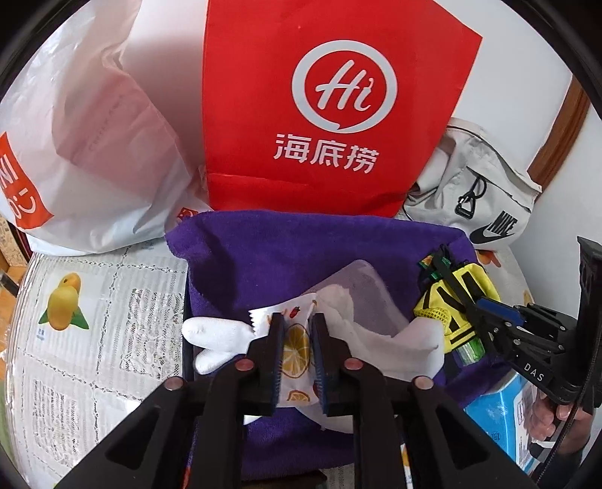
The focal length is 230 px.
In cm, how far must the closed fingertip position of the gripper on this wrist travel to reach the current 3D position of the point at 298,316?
0.4

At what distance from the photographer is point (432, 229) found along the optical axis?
25.7 centimetres

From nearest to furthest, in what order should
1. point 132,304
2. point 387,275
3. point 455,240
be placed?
point 132,304, point 387,275, point 455,240

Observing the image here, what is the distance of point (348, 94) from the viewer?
144mm

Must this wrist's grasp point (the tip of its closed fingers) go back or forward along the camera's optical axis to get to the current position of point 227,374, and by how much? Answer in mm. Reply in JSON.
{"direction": "back", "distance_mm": 58}

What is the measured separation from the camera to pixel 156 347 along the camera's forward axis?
0.505ft

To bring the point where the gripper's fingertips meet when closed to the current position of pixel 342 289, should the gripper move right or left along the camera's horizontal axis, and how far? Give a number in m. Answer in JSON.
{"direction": "right", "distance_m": 0.032}

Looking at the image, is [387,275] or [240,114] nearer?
[240,114]

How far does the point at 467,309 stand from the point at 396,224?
0.12 metres

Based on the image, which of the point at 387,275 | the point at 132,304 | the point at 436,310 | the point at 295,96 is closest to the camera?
the point at 295,96

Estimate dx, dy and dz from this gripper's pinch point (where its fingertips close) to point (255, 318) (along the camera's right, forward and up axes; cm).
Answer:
(-2.6, 1.1, -0.1)

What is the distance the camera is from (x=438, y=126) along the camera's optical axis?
16.5cm

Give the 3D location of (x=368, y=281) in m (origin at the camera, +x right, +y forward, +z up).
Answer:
(0.069, 0.215, -0.019)

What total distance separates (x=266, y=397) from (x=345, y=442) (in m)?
0.10

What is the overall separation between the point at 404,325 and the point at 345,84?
0.22 metres

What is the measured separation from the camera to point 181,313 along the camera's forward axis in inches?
6.91

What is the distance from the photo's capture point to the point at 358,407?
6.1 centimetres

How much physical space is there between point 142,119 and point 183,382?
18.3 cm

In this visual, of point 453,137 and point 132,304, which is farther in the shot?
point 453,137

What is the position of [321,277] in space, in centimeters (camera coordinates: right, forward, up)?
(2.3, 21.7, -1.5)

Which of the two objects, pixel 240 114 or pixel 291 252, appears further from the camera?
pixel 291 252

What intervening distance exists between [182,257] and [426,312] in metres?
0.22

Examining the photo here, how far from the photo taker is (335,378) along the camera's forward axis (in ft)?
0.24

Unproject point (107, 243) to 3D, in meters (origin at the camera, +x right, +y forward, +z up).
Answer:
(-0.174, 0.159, 0.017)

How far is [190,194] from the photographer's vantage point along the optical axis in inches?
8.70

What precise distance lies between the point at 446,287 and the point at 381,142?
6.27 inches

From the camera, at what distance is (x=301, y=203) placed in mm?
239
